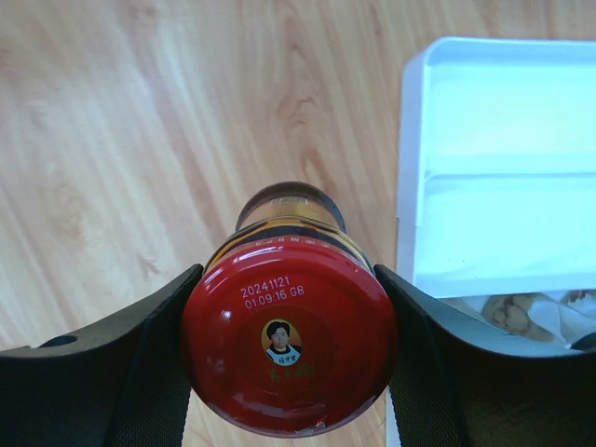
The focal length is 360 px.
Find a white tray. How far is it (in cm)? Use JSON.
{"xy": [497, 171], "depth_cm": 31.3}
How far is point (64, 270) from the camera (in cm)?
29.2
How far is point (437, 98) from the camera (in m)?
0.297
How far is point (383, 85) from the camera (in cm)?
29.2
